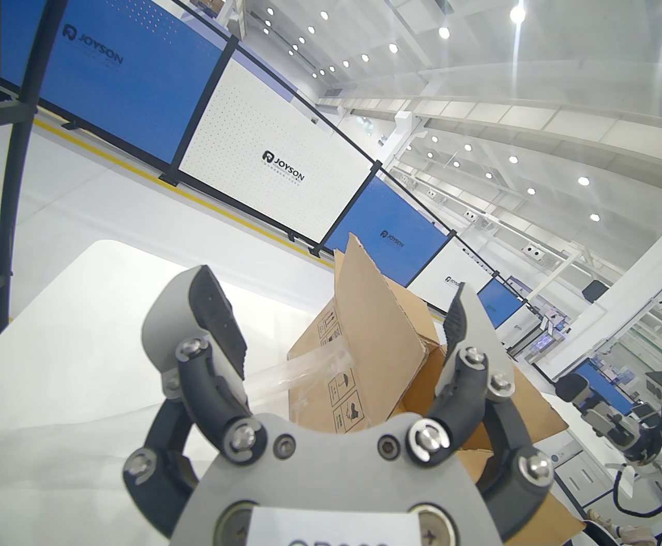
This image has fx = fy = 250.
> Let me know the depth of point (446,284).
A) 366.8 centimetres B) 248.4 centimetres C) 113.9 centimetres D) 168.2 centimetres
A
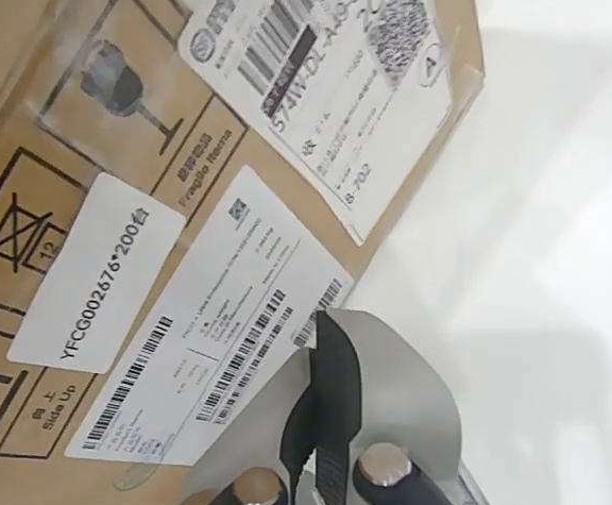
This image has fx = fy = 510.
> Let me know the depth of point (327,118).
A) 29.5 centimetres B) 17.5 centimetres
B
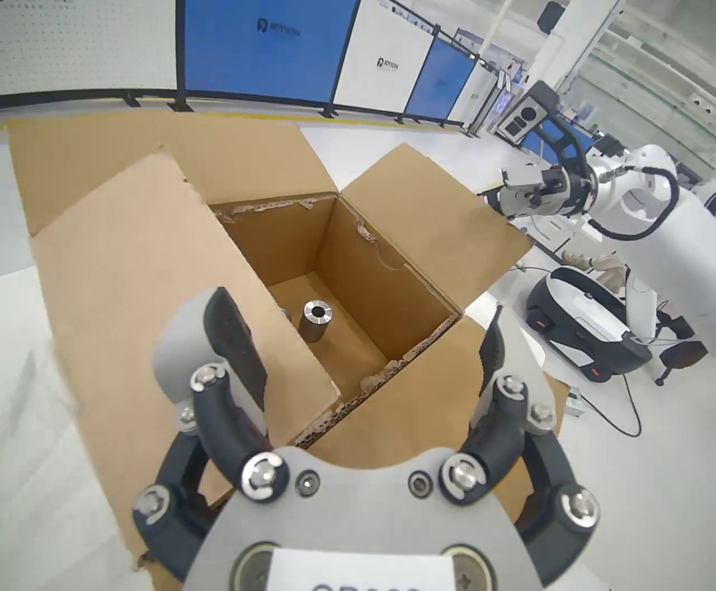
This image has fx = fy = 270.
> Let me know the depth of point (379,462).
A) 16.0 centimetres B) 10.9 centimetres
A
